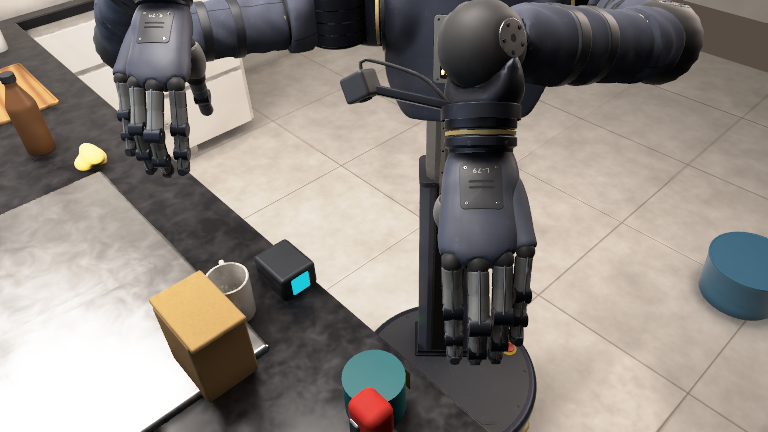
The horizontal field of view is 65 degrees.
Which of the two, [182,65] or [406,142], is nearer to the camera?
[182,65]

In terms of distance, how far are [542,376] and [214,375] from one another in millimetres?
1391

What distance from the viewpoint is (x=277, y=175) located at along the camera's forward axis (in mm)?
2974

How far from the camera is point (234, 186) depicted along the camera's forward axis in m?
2.918

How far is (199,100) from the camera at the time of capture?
2.288 feet

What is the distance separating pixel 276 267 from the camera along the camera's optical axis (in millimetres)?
1151

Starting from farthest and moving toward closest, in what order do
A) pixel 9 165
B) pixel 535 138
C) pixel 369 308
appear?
pixel 535 138 → pixel 369 308 → pixel 9 165

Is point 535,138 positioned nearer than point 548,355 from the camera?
No

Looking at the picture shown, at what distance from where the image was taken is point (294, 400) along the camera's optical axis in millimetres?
1001

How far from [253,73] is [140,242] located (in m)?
2.698

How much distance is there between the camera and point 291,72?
378.3 centimetres

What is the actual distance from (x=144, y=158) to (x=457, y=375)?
1351mm

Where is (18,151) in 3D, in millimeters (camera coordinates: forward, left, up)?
(1589, 964, 170)

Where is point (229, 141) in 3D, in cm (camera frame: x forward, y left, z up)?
(321.6, 82.5, 39.8)

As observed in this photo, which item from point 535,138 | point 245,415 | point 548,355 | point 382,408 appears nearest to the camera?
point 382,408

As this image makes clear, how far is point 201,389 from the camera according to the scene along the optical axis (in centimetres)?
98.4

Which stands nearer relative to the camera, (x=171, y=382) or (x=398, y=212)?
(x=171, y=382)

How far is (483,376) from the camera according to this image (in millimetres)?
1765

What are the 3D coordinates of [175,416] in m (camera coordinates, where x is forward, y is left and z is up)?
(0.985, 0.341, -0.328)

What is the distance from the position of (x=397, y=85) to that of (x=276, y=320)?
48.7 cm

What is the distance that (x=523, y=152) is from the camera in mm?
3054

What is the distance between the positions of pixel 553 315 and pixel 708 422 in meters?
0.596

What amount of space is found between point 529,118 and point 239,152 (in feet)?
5.147
